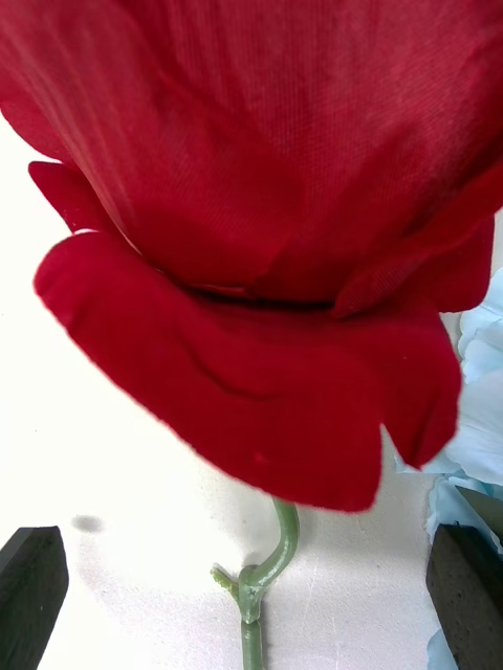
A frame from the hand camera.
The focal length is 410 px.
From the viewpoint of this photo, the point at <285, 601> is eleven centimetres away.
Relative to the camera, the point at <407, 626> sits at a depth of eleven centimetres.
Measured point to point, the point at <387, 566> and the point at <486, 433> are four centimetres apart.
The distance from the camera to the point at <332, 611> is eleven centimetres.
